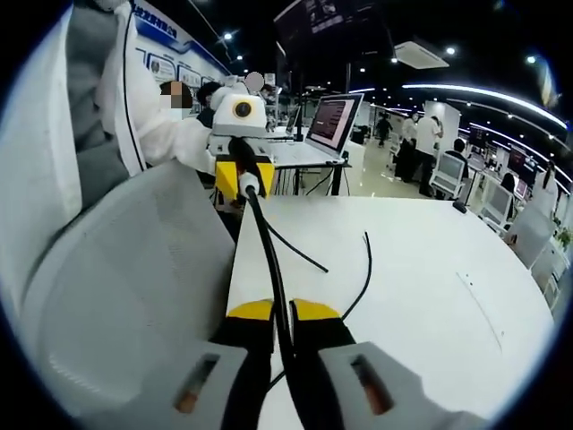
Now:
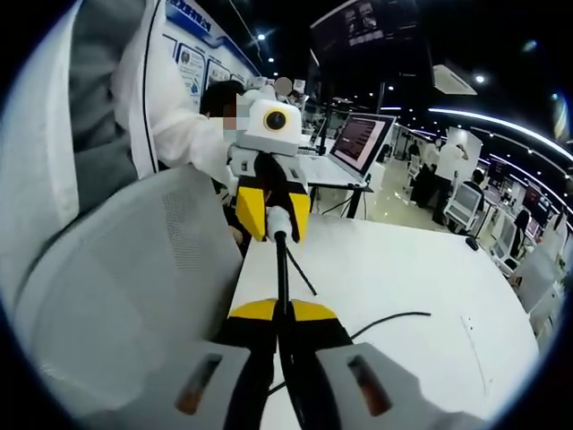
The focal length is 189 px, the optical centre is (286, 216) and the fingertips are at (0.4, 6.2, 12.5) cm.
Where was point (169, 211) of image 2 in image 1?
[162, 204]
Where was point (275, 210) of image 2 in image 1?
[245, 175]
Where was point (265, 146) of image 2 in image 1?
[236, 132]
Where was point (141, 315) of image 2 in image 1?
[144, 306]
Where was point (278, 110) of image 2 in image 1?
[244, 101]
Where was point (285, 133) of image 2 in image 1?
[251, 119]
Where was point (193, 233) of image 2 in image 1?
[185, 223]
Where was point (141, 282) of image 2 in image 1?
[141, 273]
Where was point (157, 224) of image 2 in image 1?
[151, 216]
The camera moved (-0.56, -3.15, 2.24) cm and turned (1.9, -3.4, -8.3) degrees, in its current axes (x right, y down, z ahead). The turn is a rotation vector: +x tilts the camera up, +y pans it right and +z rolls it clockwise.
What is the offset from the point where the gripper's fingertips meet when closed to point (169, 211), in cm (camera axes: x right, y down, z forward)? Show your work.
Match in image 1: (162, 204)
Lens distortion: too large to triangulate
Depth by eye: about 25.1 cm
Right of the camera: about -18.0 cm
Down from the camera: about -0.6 cm
From the fingertips = (right, down, depth) - fingertips = (-18.0, -0.6, 25.1) - (0.4, 6.2, 12.5) = (-18.4, -6.8, 12.6) cm
Between the fingers? no
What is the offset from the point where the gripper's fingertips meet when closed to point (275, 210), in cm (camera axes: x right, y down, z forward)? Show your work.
Match in image 1: (245, 175)
Lens distortion: small
Without the rotation = (245, 175) rotated by (-1.9, 3.4, 8.3) degrees = (263, 177)
Parallax in y = 177 - 210 = -33 px
Pixels from centre = 177 - 216 = -39 px
Depth = (focal length * move down - pixels from centre * move ahead) / parallax = (189 * (-3.15) - (-39) * 2.24) / (-33) = (-595.35 - (-87.36)) / (-33) = -507.99 / (-33) = 15.4 cm
Right of the camera = (x - centre x) * depth / focal length = (275 - 286) * 15.4 / 189 = -0.9 cm
Down from the camera = (y - centre y) * depth / focal length = (210 - 216) * 15.4 / 189 = -0.5 cm
From the fingertips = (right, down, depth) - fingertips = (-0.9, -0.5, 15.4) - (0.4, 6.2, 12.5) = (-1.3, -6.7, 2.9) cm
Between the fingers? no
